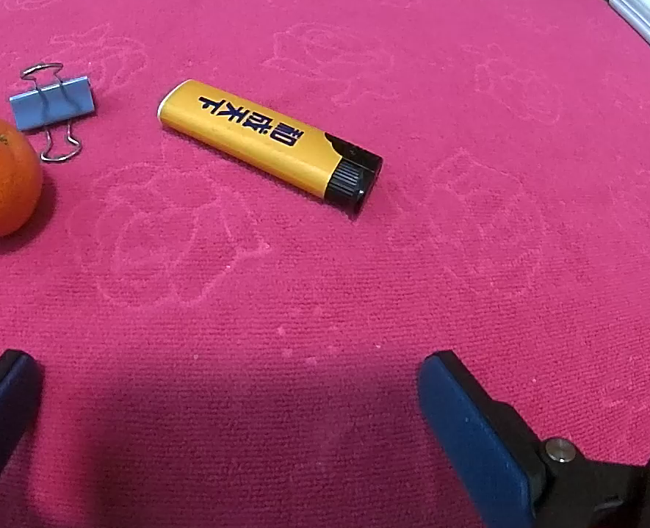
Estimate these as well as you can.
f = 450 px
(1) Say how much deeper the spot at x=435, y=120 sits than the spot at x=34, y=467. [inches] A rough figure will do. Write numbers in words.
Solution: four inches
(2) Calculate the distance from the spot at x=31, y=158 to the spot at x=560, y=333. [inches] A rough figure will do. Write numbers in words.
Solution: seven inches
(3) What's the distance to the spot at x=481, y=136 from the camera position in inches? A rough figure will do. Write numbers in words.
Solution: seven inches
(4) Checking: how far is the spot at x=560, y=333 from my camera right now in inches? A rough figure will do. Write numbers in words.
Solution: five inches
